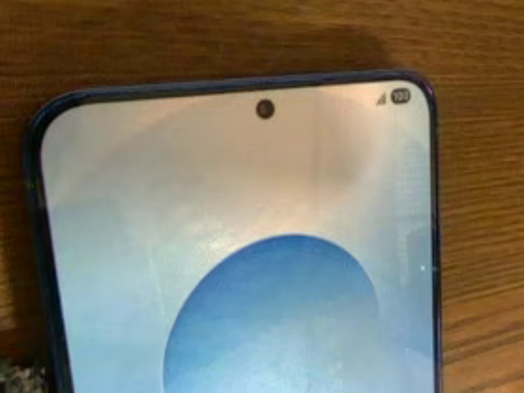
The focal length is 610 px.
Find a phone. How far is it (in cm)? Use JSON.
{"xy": [244, 289], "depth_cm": 10.4}
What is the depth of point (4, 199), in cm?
9.3
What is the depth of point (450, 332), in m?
0.15
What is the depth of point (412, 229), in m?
0.12
